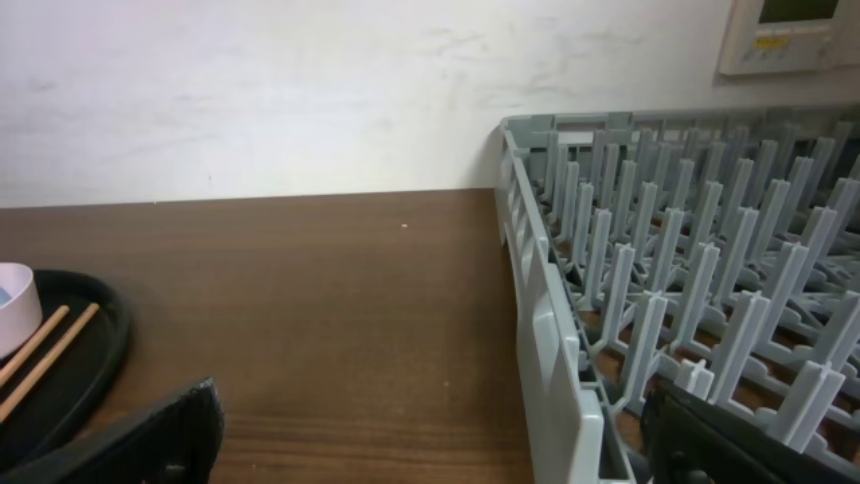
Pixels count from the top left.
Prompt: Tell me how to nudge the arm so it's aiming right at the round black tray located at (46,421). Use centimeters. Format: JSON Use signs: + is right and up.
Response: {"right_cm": -26.3, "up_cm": -16.7}

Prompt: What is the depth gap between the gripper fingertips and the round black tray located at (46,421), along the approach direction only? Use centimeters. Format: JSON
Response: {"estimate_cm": 14.6}

